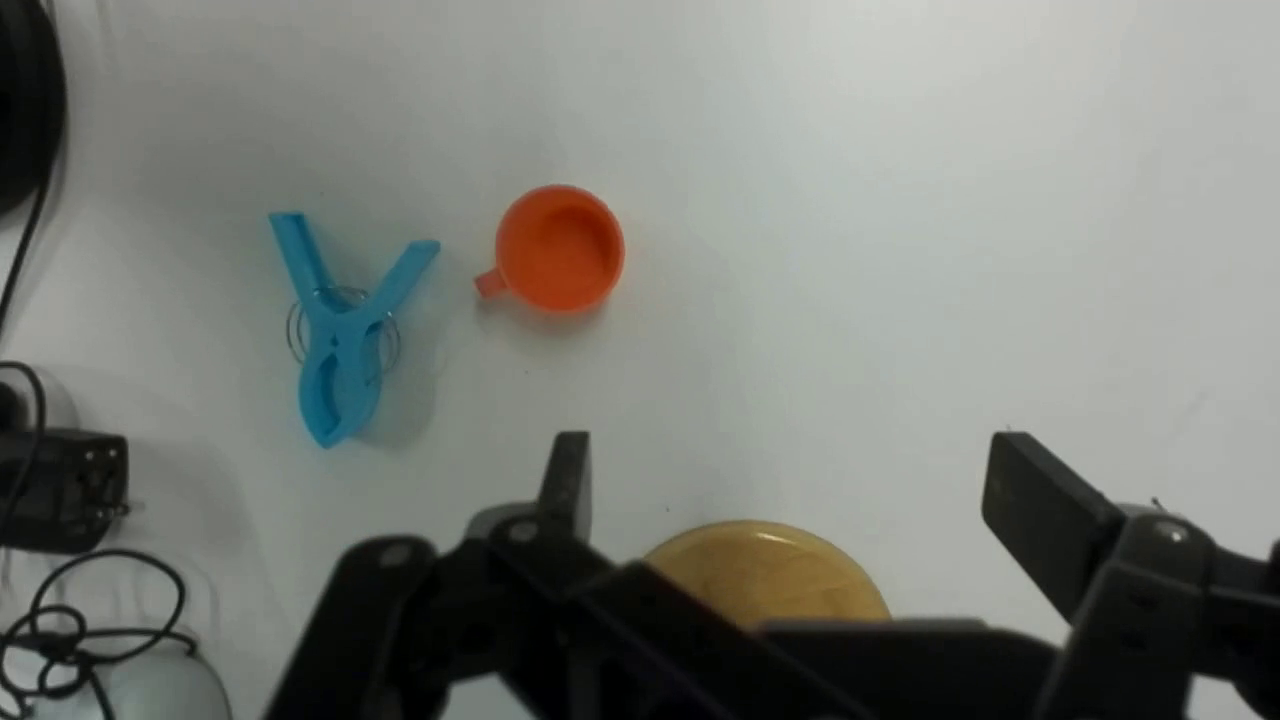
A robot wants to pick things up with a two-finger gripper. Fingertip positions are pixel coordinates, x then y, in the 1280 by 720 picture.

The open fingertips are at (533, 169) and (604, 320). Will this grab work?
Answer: Yes

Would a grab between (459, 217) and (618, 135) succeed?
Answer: No

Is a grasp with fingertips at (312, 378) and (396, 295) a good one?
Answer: No

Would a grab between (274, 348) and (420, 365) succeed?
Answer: Yes

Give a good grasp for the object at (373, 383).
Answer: [[301, 325], [408, 346]]

